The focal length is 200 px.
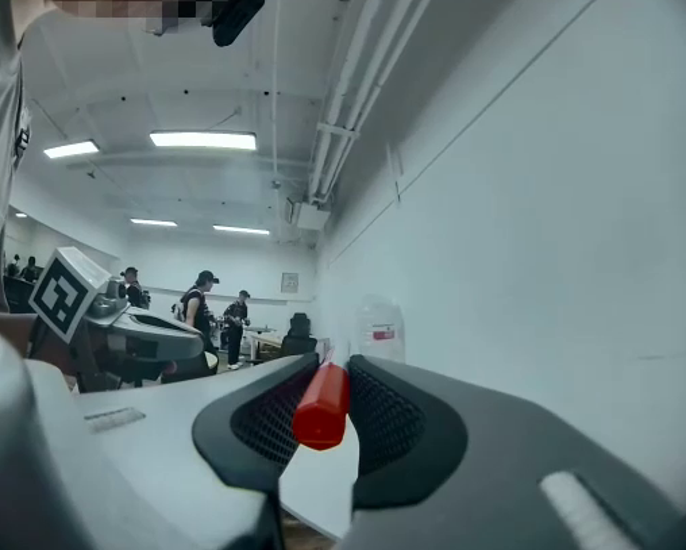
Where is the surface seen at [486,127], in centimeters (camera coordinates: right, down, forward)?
(66.5, -65.9, 68.5)

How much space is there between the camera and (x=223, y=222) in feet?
13.680

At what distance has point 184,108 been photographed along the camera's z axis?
1693mm

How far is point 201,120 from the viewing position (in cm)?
193.0

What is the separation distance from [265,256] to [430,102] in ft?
14.968

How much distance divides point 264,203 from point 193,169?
1451mm

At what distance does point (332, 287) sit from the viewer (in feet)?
11.213

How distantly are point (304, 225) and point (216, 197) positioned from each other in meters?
1.942

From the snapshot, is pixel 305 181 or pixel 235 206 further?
pixel 235 206

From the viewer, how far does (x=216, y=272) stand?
174.01 inches

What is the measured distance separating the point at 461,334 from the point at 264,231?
4028 millimetres

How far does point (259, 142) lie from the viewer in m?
2.415

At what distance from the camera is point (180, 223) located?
4032mm

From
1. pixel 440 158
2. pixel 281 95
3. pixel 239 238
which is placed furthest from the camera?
pixel 239 238

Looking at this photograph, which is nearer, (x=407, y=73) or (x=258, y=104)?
(x=407, y=73)

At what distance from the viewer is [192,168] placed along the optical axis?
263.3cm

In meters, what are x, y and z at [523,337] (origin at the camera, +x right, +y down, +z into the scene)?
(0.646, 0.235, 0.589)

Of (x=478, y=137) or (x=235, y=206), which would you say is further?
(x=235, y=206)

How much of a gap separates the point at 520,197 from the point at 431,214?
1.823 feet

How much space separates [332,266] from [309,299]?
180.0cm

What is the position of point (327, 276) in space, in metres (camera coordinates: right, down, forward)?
(-0.290, 0.027, 3.813)

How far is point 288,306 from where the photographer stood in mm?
4826

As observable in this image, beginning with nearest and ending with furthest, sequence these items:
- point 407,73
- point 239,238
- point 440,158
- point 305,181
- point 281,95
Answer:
point 440,158 < point 407,73 < point 281,95 < point 305,181 < point 239,238
